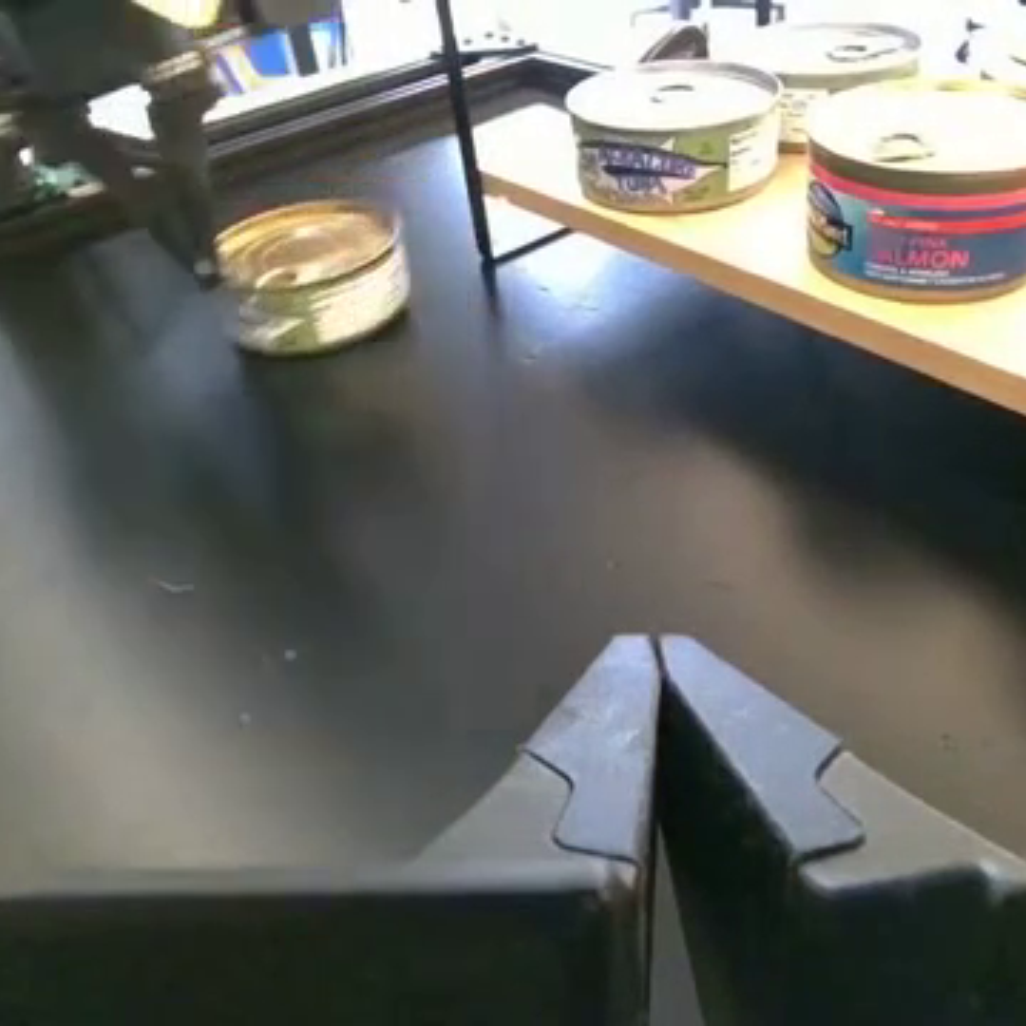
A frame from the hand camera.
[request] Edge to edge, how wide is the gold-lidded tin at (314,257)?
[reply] 7.0 centimetres
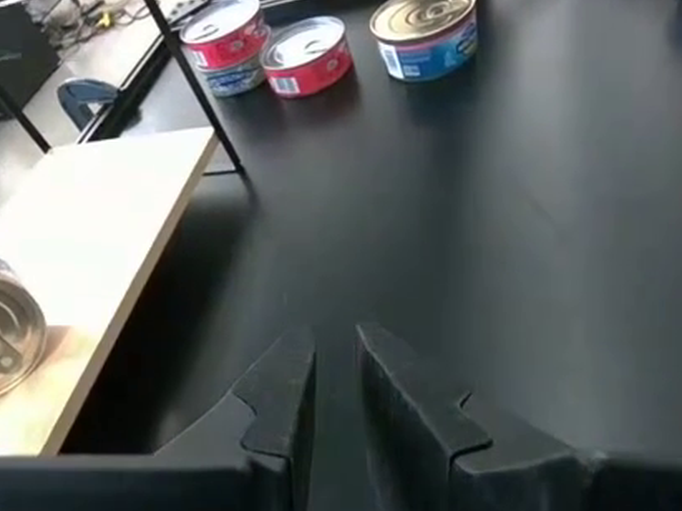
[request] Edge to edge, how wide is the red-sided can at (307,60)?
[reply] 8.1 centimetres
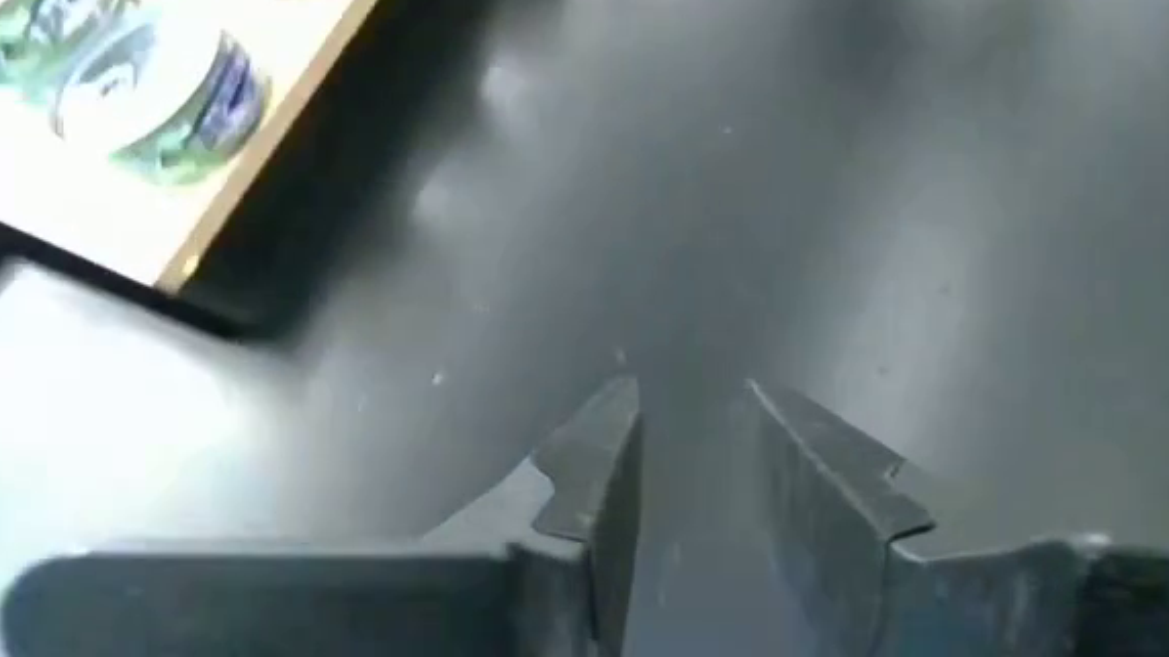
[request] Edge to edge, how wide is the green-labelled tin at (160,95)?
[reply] 8.0 centimetres
